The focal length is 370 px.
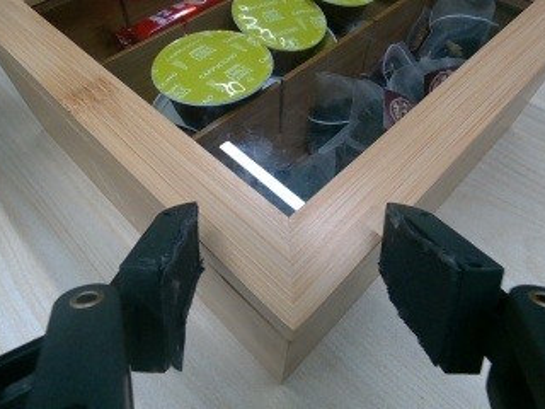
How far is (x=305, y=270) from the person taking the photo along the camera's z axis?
0.332 ft

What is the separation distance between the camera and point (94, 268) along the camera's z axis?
0.194m

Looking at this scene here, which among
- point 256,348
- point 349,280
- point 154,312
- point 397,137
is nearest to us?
point 154,312

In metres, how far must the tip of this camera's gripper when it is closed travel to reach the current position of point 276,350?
0.042

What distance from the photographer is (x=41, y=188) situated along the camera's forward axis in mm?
223

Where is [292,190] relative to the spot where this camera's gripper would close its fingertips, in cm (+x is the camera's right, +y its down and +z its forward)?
(0.5, -1.3, 6.5)

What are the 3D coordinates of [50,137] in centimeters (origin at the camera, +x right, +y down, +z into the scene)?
(-15.3, -4.6, 24.7)

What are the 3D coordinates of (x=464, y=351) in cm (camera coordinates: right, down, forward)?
(3.7, 2.8, 7.2)

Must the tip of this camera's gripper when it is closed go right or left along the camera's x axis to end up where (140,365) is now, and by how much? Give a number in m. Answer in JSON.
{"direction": "left", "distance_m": 0.030}

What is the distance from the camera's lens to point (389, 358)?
17.2 centimetres

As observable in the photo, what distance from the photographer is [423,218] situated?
0.084 meters

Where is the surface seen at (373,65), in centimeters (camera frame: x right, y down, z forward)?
(6.0, -8.2, 22.0)

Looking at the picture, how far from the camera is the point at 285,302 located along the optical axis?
0.314ft

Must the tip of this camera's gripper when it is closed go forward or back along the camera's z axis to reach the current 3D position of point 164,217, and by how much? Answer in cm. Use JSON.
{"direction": "back", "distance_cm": 3.0}

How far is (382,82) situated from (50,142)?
21.7 centimetres

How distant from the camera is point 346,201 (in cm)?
11.4

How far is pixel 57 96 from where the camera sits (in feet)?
0.458

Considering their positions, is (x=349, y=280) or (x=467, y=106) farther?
(x=467, y=106)

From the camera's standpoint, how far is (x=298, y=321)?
0.093 meters

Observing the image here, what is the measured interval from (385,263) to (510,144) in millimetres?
209

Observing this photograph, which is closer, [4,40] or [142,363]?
[142,363]

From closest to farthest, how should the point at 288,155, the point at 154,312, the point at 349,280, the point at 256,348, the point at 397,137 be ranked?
the point at 154,312 → the point at 349,280 → the point at 397,137 → the point at 256,348 → the point at 288,155

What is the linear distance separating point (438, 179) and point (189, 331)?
129mm

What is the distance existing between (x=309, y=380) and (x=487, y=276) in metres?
0.121

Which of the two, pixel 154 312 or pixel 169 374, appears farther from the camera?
pixel 169 374

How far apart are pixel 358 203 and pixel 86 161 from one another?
14.4 cm

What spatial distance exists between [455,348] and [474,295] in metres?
0.012
